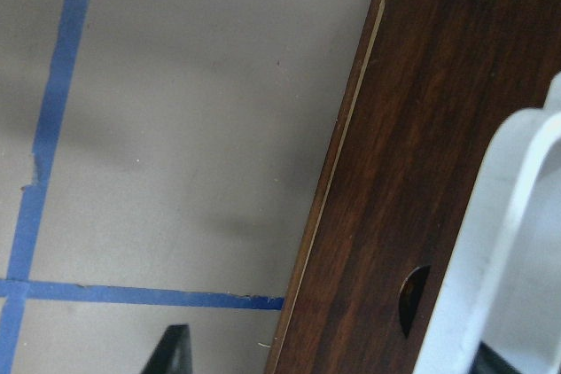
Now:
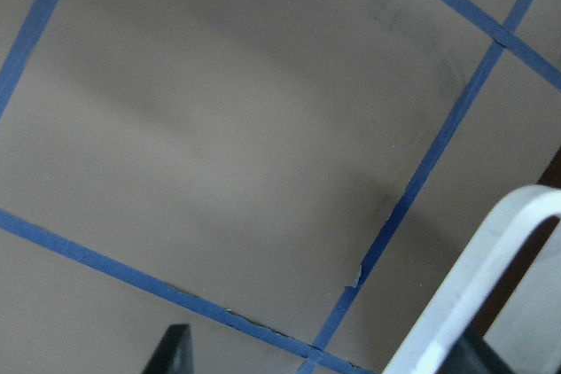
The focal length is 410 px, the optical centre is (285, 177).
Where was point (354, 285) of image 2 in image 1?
[34, 182]
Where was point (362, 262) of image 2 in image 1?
[33, 152]
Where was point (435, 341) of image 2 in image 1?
moved
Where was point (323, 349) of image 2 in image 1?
[25, 278]
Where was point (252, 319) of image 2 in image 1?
out of view
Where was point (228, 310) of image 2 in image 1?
out of view
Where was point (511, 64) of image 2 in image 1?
out of view
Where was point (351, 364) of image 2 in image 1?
[79, 285]
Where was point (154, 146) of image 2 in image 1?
out of view
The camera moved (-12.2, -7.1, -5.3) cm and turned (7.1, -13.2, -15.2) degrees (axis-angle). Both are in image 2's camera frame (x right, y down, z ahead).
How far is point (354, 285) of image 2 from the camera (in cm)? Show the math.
Same point in image 1: (34, 182)
Lens distortion: small
With the camera's turn undone = (34, 182) rotated by (-7.1, 13.2, 15.2) degrees = (149, 182)
Shift in x = 149 - 354 = -205 px
Pixels from centre = 149 - 285 = -136 px
Depth = (focal length * move right - pixels from centre * move ahead) / shift = (410 * (-12.2) - (-136) * (-5.3)) / (-205) = (-5002 - 720.8) / (-205) = -5722.8 / (-205) = 27.9 cm
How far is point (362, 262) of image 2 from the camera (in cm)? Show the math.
Same point in image 1: (33, 152)
Lens distortion: small
With the camera's turn undone = (33, 152) rotated by (-7.1, 13.2, 15.2) degrees = (156, 156)
Shift in x = 156 - 362 = -206 px
Pixels from centre = 156 - 285 = -129 px
Depth = (focal length * move right - pixels from centre * move ahead) / shift = (410 * (-12.2) - (-129) * (-5.3)) / (-206) = (-5002 - 683.7) / (-206) = -5685.7 / (-206) = 27.6 cm
